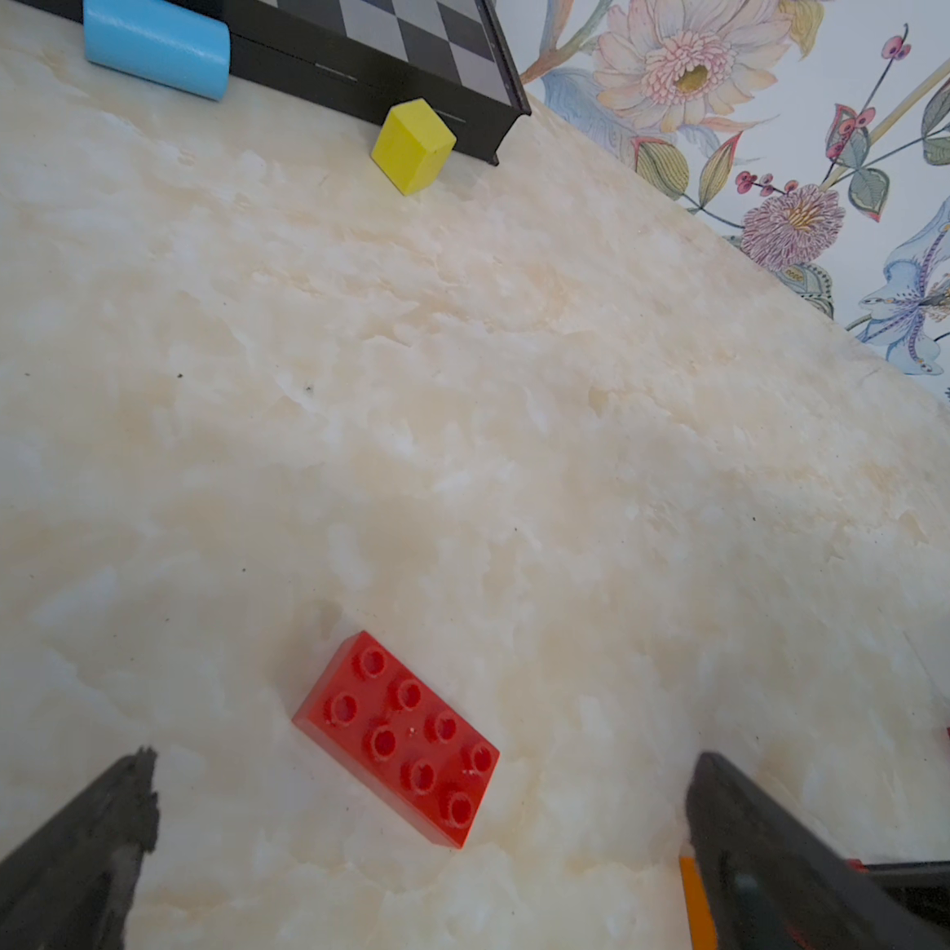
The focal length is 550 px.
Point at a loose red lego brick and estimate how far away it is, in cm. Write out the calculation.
Pixel: (399, 738)
Endpoints: (324, 672), (479, 806)
Span in the image = sqrt((479 - 324)**2 + (806 - 672)**2) = 205 px
Physical span ~ 6.4 cm
Distance = focal length * physical span / span in the image = 550 * 6.4 / 205 = 17.2 cm
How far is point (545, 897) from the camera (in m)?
0.20
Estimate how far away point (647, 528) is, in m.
0.30
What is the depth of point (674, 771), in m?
0.25
